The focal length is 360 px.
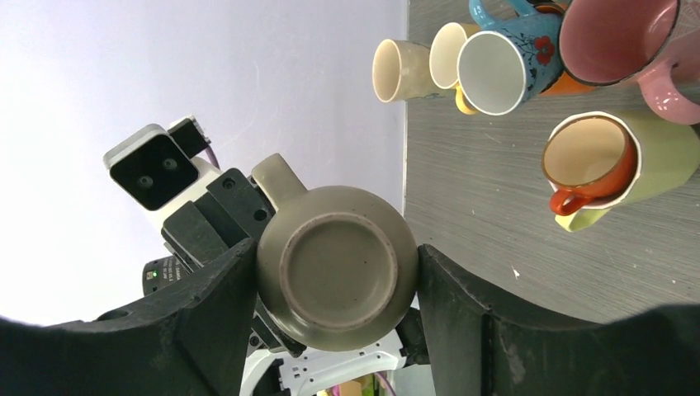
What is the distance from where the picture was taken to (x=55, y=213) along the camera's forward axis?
644 millimetres

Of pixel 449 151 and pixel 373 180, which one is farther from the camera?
pixel 373 180

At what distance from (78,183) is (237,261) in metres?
0.703

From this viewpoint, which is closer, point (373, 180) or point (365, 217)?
point (365, 217)

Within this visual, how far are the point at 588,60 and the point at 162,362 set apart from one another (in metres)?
0.350

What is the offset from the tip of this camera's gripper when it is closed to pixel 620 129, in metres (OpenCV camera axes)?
(0.214, -0.074, 0.122)

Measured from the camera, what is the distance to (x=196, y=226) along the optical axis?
20.5 centimetres

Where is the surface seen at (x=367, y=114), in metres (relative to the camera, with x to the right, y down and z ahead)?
(0.050, -0.201, 0.816)

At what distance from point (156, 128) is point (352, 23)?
2.096ft

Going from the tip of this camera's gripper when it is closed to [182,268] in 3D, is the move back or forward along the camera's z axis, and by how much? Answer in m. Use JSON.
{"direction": "forward", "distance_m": 0.133}

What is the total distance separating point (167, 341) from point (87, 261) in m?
0.780

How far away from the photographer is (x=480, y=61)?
1.153 ft

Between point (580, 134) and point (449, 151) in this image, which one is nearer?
point (580, 134)

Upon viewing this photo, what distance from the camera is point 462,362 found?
0.080m

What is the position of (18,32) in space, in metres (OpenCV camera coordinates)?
(-0.522, -0.271, 0.565)

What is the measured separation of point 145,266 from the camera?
0.948 feet

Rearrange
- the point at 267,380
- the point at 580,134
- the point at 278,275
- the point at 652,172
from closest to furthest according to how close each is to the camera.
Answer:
1. the point at 278,275
2. the point at 652,172
3. the point at 580,134
4. the point at 267,380

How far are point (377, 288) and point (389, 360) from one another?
1.612ft

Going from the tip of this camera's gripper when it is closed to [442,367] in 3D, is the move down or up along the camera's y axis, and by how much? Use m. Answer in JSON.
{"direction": "down", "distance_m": 0.027}

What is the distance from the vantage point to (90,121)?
24.70 inches

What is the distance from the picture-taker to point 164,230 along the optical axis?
207mm

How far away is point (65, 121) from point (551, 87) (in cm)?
74.0

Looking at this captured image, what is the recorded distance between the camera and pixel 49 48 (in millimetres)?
583

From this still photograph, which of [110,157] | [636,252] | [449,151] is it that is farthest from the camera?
[449,151]

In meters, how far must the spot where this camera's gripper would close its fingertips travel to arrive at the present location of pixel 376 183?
0.726

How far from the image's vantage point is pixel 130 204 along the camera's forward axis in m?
0.684

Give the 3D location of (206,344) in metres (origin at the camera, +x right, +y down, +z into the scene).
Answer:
(-0.031, 0.032, 0.079)
